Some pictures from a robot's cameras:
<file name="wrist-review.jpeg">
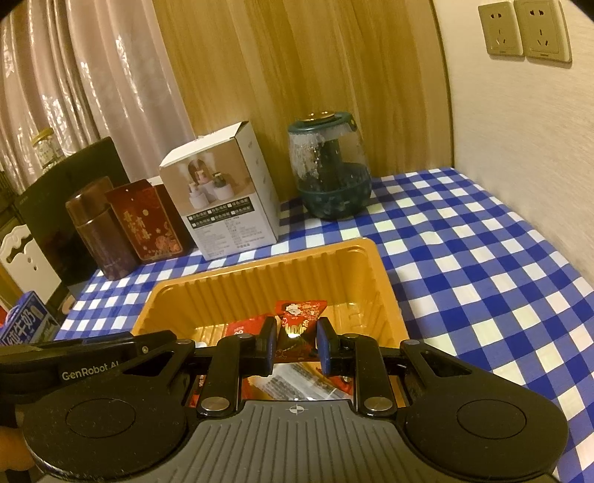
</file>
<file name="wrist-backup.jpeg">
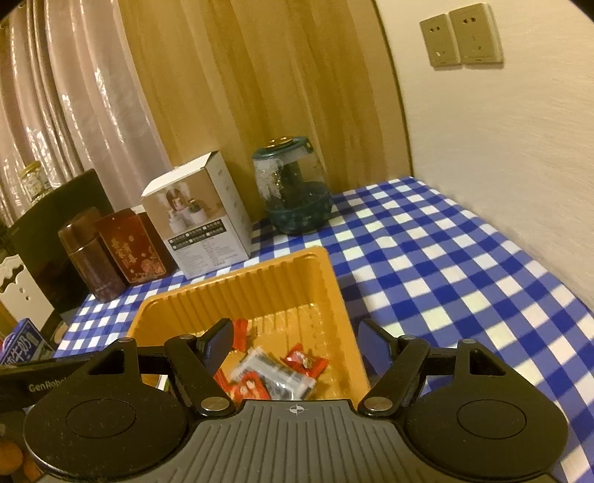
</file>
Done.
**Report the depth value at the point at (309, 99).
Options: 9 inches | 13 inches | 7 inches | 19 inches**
19 inches

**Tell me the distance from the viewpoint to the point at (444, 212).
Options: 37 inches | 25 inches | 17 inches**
17 inches

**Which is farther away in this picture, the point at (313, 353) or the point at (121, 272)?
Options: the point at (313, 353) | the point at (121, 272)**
the point at (121, 272)

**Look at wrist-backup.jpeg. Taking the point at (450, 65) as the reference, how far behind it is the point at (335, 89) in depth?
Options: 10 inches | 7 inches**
7 inches

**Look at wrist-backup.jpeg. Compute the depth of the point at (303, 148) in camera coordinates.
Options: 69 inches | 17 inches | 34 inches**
17 inches

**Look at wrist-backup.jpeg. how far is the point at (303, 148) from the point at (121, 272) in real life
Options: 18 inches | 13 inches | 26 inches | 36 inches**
18 inches

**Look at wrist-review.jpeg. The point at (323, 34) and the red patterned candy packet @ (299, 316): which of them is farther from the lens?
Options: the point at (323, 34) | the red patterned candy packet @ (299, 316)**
the point at (323, 34)

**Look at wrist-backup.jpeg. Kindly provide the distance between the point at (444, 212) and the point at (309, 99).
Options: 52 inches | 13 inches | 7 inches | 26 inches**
13 inches

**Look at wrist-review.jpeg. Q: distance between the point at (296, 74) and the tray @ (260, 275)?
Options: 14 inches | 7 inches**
14 inches

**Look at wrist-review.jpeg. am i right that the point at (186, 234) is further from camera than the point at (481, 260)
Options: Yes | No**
Yes

